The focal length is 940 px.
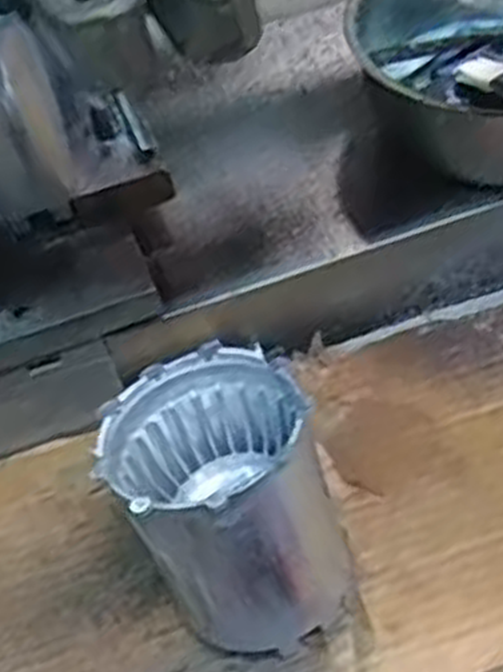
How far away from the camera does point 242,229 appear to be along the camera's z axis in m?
0.599

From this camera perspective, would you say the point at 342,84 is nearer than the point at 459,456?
No

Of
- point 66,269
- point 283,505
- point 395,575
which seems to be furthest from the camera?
point 66,269

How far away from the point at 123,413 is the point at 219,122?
0.940 ft

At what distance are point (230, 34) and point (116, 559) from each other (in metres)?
0.309

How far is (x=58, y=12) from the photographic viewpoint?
286 millimetres

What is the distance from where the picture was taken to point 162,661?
469mm

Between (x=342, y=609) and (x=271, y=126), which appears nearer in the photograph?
(x=342, y=609)

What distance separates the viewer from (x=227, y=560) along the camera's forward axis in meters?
0.414

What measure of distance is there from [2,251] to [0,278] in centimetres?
1.5

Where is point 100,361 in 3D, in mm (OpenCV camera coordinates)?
(-84, 14, 538)

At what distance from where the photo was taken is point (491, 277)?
0.617 meters

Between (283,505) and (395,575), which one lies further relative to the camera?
(395,575)

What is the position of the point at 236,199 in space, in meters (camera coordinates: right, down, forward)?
(-0.009, -0.088, 0.614)

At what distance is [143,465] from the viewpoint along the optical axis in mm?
449

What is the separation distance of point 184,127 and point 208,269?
0.422 feet

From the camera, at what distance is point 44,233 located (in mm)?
528

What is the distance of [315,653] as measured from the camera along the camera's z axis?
0.456m

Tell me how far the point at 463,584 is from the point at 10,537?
0.810ft

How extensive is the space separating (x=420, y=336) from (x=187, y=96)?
244 mm

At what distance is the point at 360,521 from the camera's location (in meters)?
0.501

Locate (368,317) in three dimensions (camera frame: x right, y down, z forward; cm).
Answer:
(7.7, -1.2, 61.5)

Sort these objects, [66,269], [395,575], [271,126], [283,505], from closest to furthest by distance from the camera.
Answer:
[283,505] < [395,575] < [66,269] < [271,126]
